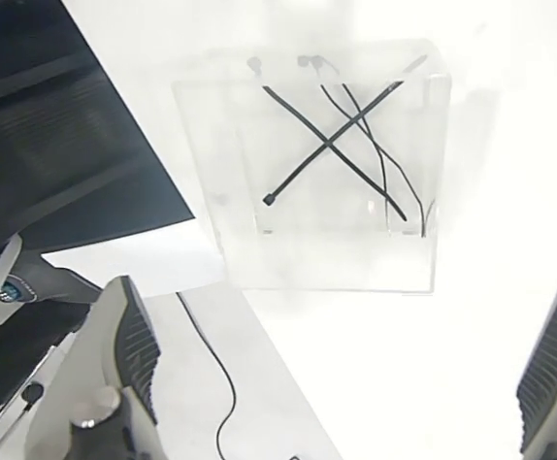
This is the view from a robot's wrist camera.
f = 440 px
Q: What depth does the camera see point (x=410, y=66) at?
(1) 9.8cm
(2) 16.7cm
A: 2
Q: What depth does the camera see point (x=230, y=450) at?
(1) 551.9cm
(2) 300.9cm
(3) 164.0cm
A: 3
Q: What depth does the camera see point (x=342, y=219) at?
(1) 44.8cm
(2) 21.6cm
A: 2
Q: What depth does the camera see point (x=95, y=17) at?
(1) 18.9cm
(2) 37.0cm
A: 1
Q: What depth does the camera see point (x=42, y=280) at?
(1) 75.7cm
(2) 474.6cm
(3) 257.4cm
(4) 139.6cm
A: 1
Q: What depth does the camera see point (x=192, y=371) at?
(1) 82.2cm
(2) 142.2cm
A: 2
